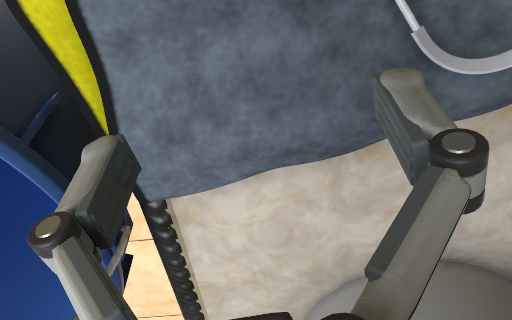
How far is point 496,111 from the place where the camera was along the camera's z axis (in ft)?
0.67

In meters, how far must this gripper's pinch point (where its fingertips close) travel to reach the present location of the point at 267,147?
0.06

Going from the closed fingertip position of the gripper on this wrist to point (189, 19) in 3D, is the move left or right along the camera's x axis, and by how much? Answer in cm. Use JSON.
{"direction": "left", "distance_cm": 2.4}

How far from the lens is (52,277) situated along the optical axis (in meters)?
0.37

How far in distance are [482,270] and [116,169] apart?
0.26m

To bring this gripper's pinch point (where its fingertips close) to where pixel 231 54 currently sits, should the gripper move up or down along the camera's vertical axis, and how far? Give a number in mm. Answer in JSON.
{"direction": "up", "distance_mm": 37}

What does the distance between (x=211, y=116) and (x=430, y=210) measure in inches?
4.81

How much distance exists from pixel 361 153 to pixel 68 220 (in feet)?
0.51

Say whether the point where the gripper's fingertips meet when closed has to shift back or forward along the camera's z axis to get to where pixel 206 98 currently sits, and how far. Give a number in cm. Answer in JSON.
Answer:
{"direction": "forward", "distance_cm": 5.6}

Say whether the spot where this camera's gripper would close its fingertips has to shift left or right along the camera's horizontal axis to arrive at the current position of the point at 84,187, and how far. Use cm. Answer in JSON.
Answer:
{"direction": "left", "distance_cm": 4.4}

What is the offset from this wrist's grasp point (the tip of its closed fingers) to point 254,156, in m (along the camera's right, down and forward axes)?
(0.002, 0.007, 0.067)

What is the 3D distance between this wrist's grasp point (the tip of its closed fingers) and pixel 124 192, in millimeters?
42

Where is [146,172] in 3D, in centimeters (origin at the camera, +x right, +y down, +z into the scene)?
(-5.4, 0.6, 20.4)

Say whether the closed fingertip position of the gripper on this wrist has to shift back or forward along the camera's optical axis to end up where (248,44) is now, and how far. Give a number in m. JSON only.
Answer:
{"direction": "forward", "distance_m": 0.047}

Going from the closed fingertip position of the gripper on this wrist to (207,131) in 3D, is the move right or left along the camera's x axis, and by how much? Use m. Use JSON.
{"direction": "left", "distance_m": 0.019}

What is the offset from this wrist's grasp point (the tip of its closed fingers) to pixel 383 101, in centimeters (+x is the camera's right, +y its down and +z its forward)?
(3.7, -0.8, -1.5)

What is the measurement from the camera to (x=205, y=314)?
0.32 meters

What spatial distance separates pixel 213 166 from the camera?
20.3cm

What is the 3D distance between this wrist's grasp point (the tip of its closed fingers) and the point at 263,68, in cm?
6.0

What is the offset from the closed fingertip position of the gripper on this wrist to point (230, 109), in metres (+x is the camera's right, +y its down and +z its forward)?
(-0.009, -0.014, 0.054)
